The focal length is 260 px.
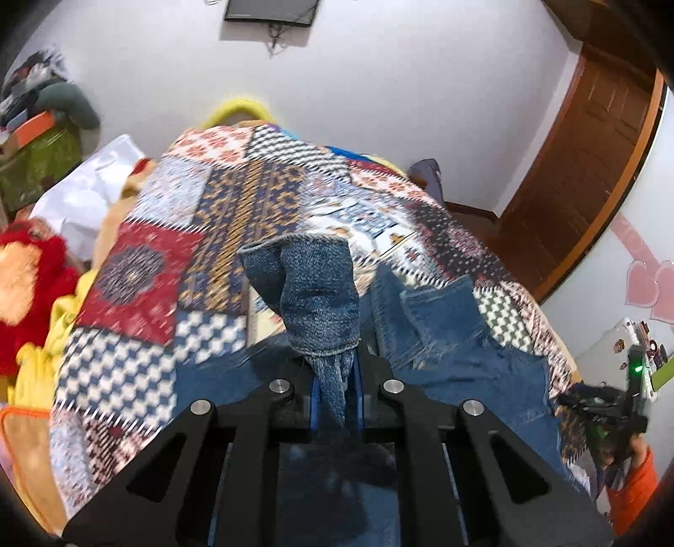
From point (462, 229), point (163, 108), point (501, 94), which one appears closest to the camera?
point (462, 229)

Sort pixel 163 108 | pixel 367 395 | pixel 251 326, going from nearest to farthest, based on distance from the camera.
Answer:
pixel 367 395 → pixel 251 326 → pixel 163 108

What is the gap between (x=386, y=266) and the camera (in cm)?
28.2

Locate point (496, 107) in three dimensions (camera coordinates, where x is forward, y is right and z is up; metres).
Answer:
(1.268, 1.083, 1.132)

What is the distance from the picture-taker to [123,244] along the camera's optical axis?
0.300 meters

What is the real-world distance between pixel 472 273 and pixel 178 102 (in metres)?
1.446

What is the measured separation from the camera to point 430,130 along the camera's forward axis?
4.498ft

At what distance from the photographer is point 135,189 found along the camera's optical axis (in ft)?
1.175

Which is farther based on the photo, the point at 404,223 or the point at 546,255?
the point at 546,255

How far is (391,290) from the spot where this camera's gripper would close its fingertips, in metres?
0.146

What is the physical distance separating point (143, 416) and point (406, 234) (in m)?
0.461

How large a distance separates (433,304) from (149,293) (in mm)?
364

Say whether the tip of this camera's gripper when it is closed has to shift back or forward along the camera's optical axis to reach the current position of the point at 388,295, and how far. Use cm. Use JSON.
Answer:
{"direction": "forward", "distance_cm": 13.2}

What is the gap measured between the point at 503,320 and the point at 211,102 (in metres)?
1.450

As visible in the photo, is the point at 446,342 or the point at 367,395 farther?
the point at 446,342

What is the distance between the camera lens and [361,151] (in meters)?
1.416

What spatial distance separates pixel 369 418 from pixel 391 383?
0.014 metres

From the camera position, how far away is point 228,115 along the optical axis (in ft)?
3.404

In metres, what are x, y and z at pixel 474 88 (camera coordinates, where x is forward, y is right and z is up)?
(1.159, 0.856, 1.153)

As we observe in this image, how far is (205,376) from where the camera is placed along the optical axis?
0.231 metres

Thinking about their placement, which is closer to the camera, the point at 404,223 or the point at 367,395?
the point at 367,395

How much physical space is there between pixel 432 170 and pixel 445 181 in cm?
35.2

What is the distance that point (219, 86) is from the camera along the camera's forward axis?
0.932m

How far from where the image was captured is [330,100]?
3.743ft

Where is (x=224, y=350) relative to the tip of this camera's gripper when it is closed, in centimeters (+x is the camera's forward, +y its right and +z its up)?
(13.8, -13.2, -5.6)

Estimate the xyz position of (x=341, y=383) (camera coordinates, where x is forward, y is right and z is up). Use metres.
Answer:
(0.080, 0.001, -0.037)

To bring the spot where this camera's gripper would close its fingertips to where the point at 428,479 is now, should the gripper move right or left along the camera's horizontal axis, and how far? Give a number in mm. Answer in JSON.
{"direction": "right", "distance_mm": 19}
